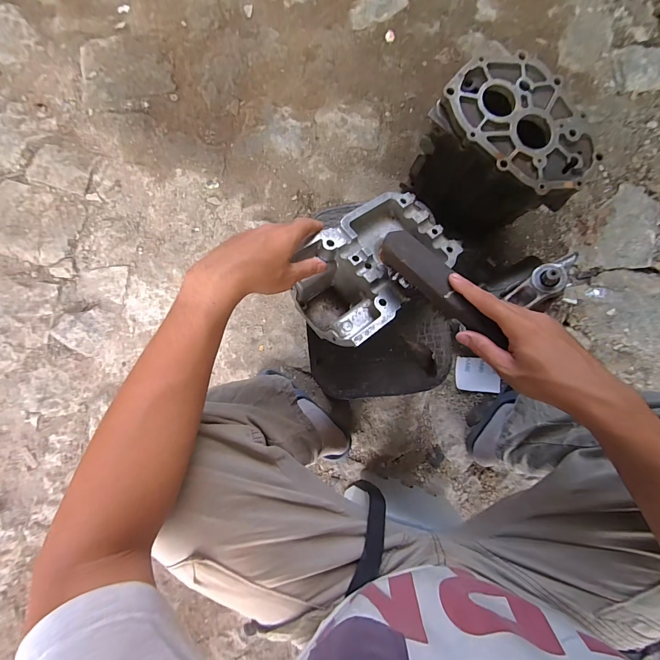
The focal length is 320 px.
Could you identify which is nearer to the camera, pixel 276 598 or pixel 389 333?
pixel 276 598

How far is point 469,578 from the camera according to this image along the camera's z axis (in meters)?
0.33

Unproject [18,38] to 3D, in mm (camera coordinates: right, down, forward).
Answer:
(-767, -717, 799)

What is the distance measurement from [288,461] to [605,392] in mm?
316

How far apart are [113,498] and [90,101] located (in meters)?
0.98

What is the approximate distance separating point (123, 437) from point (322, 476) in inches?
21.25

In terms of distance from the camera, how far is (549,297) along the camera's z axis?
18.36 inches

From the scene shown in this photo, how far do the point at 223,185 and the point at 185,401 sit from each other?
0.68 metres

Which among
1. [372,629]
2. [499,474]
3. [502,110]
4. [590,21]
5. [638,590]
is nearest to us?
[372,629]

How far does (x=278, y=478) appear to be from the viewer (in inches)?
13.95

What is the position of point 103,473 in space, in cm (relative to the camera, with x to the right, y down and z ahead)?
(-15.6, 9.9, 22.4)

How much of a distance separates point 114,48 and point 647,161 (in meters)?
1.27

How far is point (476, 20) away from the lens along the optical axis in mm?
774

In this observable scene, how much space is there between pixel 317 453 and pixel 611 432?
39.3 centimetres

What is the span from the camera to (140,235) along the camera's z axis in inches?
30.70

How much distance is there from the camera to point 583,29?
752 mm

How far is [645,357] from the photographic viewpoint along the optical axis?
0.68 metres

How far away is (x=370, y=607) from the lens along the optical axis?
294mm

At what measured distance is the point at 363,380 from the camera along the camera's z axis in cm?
44.3

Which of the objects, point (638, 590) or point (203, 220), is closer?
point (638, 590)

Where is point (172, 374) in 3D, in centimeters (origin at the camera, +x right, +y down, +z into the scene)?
(-12.3, 3.5, 25.5)

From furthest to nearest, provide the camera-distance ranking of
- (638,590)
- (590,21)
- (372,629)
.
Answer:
(590,21) > (638,590) > (372,629)

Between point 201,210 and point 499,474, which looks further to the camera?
point 201,210
